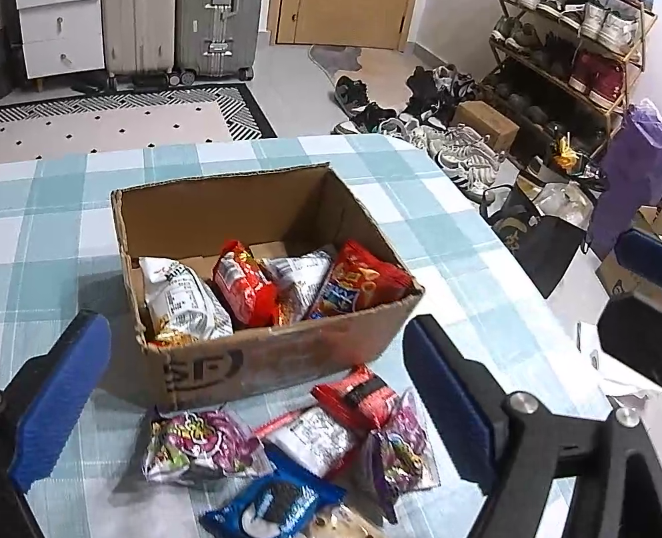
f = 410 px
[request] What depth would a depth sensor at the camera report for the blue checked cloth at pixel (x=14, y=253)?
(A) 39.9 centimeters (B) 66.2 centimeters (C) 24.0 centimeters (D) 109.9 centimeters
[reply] (A)
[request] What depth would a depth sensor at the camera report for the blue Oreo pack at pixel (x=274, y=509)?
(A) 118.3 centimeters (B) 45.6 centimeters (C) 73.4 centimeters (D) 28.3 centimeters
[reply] (D)
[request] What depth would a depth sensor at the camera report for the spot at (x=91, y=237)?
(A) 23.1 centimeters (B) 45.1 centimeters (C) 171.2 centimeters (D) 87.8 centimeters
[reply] (B)
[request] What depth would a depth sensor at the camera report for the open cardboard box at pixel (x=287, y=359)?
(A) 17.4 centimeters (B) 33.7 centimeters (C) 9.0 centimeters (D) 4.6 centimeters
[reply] (B)
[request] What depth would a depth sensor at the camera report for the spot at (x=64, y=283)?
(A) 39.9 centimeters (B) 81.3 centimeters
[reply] (A)
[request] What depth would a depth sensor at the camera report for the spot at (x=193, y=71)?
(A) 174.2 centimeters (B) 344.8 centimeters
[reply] (A)
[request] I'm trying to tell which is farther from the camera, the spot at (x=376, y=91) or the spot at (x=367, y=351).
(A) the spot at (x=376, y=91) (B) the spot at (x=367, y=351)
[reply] (A)
